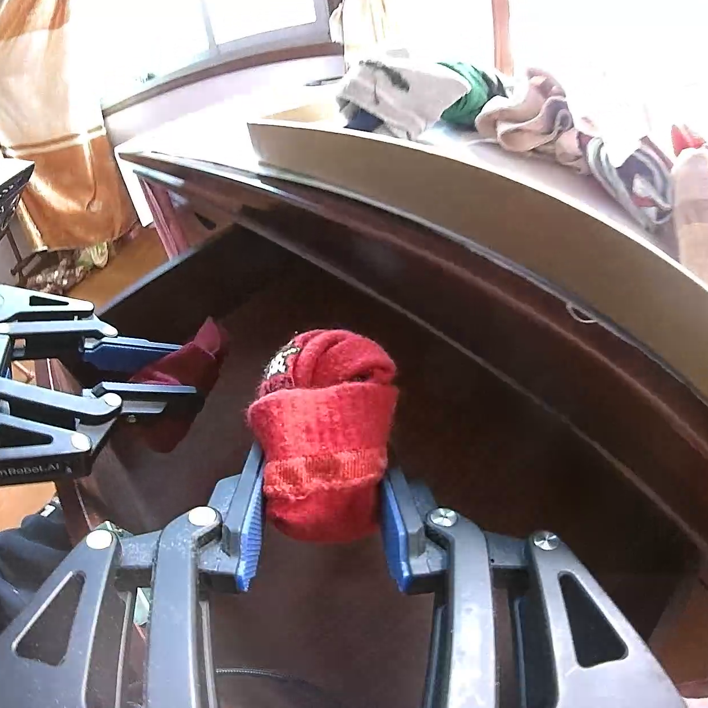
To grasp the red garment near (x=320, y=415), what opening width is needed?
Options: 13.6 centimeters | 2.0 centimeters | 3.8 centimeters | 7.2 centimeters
3.8 centimeters
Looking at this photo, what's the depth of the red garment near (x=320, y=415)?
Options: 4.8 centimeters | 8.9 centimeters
8.9 centimeters
